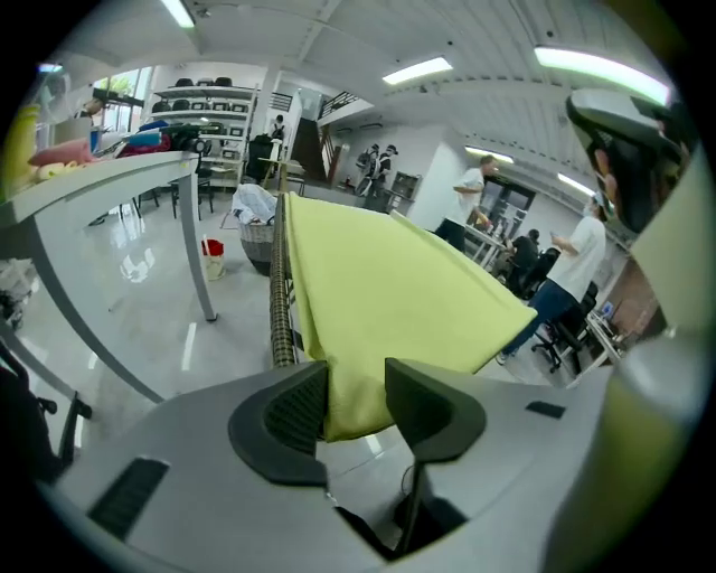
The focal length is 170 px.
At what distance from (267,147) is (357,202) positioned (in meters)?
2.382

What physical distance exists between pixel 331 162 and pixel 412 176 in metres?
2.888

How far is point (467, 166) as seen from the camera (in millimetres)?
3631

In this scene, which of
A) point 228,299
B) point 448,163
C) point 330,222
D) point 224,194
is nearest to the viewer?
point 330,222

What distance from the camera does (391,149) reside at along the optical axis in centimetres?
294.5

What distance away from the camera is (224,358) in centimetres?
60.4

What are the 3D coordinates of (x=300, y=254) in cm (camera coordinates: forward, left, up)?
(24.3, 8.1, 3.8)

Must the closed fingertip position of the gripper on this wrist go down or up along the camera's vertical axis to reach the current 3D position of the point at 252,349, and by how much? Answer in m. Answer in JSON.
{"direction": "down", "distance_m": 0.276}

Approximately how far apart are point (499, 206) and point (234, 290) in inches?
252.44

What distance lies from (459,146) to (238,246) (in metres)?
5.161

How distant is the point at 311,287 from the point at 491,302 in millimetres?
371

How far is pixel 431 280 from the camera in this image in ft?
1.047

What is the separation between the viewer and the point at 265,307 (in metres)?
0.910

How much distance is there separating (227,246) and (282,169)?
137.1cm

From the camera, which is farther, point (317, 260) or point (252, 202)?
point (252, 202)

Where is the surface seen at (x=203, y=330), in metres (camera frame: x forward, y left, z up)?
(0.653, 0.755, -0.253)

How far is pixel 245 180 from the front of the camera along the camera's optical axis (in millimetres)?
2581

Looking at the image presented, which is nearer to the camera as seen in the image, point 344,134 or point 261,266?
point 261,266

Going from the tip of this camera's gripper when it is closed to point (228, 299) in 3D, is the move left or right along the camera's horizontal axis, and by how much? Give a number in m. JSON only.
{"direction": "left", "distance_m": 0.746}

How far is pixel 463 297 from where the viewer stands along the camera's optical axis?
0.983 feet

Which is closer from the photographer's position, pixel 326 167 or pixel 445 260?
pixel 445 260

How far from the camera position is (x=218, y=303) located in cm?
80.4

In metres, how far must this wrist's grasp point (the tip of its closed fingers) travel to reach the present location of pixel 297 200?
0.491

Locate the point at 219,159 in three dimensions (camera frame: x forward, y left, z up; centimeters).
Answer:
(203.4, 230.2, 206.8)

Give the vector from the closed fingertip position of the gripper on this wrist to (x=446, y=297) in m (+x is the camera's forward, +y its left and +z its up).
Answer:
(0.176, -0.162, 0.022)

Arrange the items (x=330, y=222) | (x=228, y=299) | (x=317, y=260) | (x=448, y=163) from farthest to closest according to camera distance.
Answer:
(x=448, y=163)
(x=228, y=299)
(x=330, y=222)
(x=317, y=260)

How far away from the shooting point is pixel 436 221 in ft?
14.823
